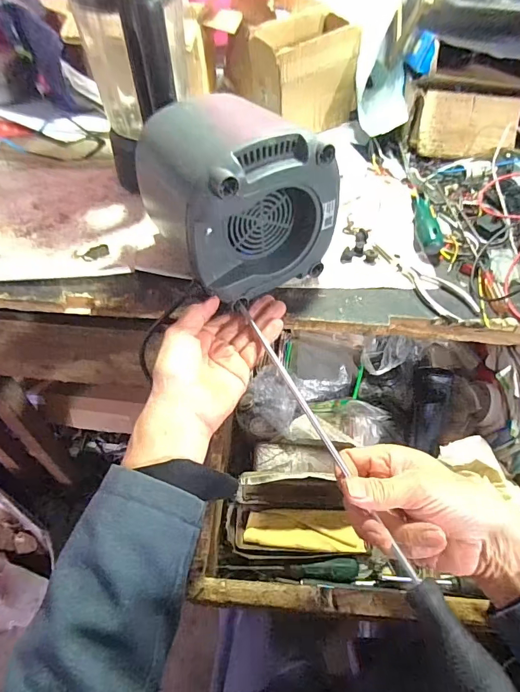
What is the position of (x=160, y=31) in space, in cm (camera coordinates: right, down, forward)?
(-10.0, -31.8, 41.6)

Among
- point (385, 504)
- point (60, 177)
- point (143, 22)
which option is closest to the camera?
point (385, 504)

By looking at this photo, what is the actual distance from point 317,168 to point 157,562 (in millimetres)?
353

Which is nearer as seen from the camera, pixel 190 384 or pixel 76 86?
pixel 190 384

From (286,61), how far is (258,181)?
351 mm

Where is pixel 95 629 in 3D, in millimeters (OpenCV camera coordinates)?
(-110, 190, 275)

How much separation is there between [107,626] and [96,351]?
35.8cm

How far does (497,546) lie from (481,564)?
19 mm

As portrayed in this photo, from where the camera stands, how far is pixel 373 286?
1.592ft

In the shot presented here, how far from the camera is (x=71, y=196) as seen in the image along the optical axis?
0.606 meters

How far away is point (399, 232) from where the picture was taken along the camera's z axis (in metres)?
0.539

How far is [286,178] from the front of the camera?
1.199ft

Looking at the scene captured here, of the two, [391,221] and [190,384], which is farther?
[391,221]

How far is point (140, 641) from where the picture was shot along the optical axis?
0.287m

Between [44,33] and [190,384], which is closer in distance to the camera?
[190,384]

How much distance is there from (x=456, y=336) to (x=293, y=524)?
0.999 ft

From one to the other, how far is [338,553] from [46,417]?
730 mm

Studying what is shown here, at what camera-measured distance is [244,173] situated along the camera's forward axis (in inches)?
13.55

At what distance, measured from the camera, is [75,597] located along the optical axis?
28.3 centimetres

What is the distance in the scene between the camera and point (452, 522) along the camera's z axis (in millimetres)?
290

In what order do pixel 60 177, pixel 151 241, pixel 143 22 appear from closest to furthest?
pixel 143 22
pixel 151 241
pixel 60 177

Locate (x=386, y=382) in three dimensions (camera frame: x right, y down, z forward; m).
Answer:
(0.175, 0.051, 0.567)

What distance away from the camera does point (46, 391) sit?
904 mm
